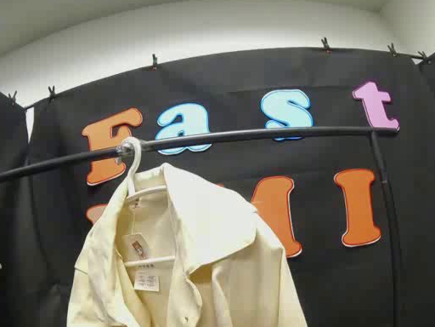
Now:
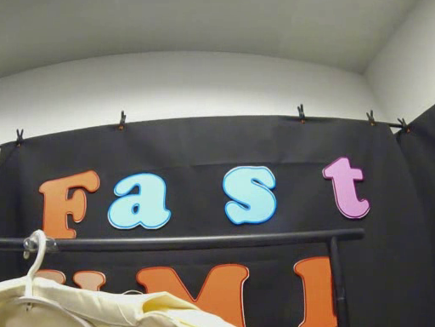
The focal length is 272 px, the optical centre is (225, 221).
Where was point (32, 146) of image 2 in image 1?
[67, 98]
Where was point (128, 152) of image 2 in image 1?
[166, 88]
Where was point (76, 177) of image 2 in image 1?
[117, 116]
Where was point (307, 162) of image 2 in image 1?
[337, 85]
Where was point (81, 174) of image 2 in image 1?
[122, 113]
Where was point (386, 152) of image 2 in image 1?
[411, 79]
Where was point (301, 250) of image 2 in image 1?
[339, 162]
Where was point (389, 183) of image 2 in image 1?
[416, 106]
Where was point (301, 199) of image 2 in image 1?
[335, 118]
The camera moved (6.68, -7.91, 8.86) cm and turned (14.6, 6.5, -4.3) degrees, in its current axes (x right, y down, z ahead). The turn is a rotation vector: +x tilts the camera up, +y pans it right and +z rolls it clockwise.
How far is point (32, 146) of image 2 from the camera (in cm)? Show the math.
In image 1: (67, 98)
Lens distortion: too large to triangulate
Depth ≈ 108.5 cm
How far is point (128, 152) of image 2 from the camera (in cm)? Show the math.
In image 1: (166, 88)
Lens distortion: too large to triangulate
Depth ≈ 111.2 cm
